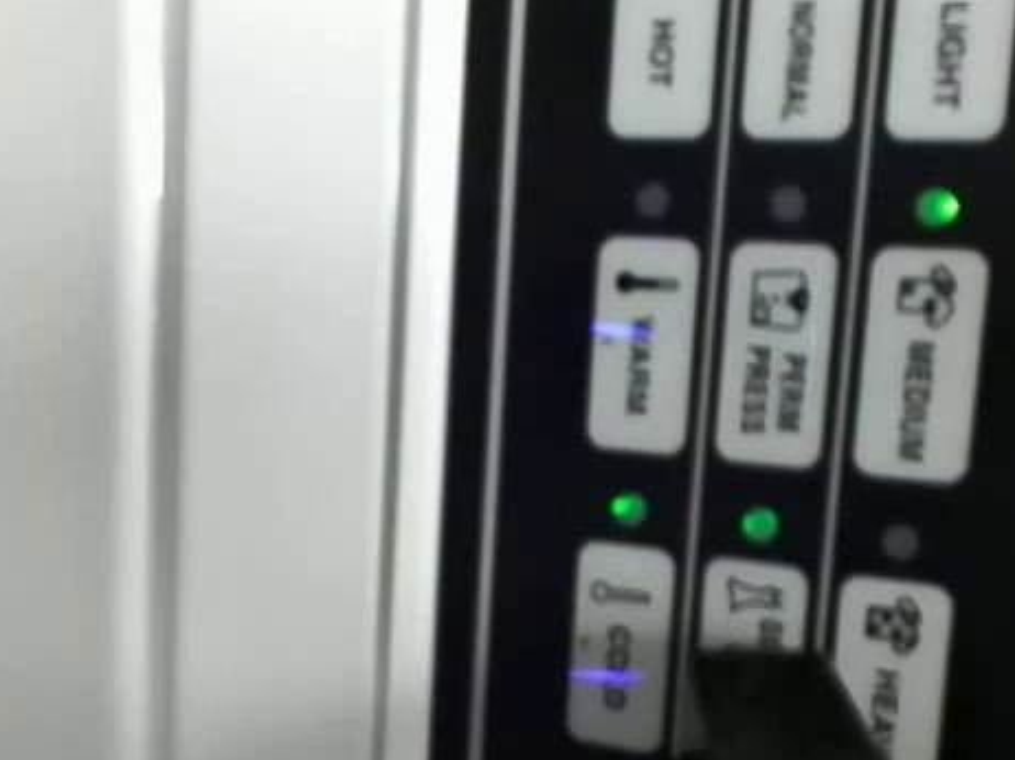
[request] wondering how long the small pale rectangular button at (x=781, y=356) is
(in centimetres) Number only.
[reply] 2.6
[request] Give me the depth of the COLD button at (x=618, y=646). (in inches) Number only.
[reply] 7.9
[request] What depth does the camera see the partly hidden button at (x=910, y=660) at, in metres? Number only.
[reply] 0.181
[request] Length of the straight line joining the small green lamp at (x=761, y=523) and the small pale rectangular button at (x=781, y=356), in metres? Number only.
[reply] 0.019
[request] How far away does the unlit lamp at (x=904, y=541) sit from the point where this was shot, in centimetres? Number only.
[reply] 18.0
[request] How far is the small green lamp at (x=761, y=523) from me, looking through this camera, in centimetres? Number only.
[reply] 18.9
